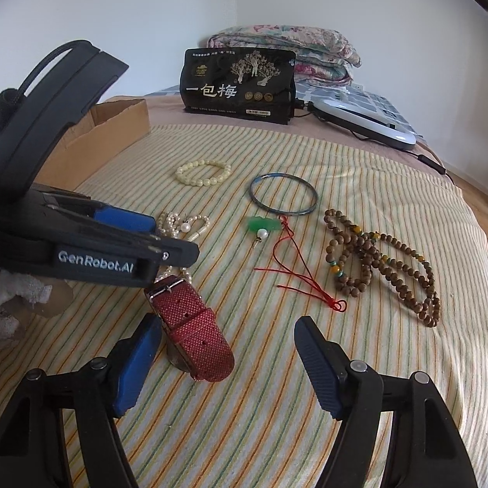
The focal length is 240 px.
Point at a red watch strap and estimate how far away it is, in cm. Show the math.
Location: (189, 324)
Opposite edges: (170, 341), (215, 317)
Apparent size = sqrt((215 - 170)^2 + (341 - 317)^2) = 51 px
Actual size ≈ 2.1 cm
Depth = focal length * actual size / apparent size = 240 * 2.1 / 51 = 9.9 cm
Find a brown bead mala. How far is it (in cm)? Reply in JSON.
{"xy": [358, 242], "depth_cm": 17.2}
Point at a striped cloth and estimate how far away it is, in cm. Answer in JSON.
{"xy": [258, 427], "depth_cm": 10.3}
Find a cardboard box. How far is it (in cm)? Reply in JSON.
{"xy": [112, 125], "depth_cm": 27.5}
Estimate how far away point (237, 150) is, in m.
0.296
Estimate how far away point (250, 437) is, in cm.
9.9
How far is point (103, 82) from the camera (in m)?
0.073
